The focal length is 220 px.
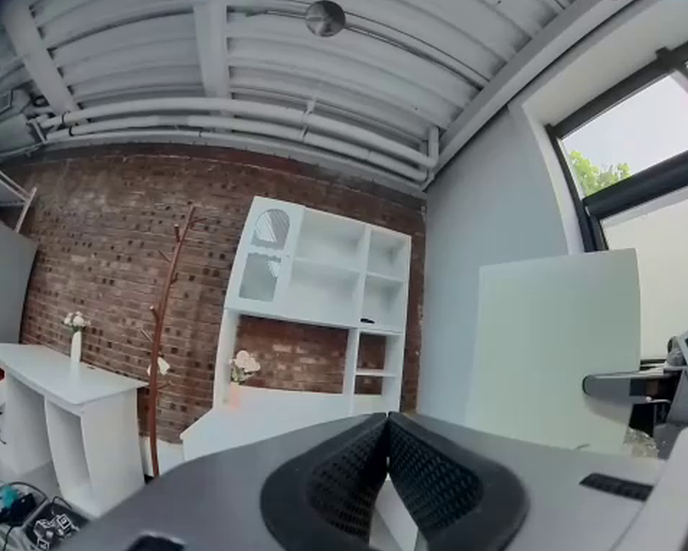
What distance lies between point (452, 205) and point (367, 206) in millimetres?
674

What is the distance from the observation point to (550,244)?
689 mm

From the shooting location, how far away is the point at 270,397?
3.758ft

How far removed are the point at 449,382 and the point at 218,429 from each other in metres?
1.275

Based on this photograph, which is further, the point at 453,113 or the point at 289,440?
the point at 453,113

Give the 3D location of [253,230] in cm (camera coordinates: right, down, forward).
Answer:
(-50.0, -25.2, 119.1)

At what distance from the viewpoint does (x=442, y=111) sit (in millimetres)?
1411

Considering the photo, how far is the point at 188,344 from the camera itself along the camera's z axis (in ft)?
4.078

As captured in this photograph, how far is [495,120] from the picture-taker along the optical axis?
112.6 cm

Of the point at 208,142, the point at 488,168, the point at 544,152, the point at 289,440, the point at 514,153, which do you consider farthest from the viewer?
the point at 208,142

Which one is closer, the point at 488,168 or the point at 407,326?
the point at 488,168

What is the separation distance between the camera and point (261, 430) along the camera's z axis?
81.5 cm

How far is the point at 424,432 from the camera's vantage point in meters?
0.074

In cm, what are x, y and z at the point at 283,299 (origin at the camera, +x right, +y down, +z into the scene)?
(-31.3, 11.8, 112.1)

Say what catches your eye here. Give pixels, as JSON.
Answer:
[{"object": "panel", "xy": [554, 351]}]

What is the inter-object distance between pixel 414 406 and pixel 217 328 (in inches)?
59.11

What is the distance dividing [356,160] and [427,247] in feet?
2.981

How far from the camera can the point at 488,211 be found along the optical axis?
1124mm
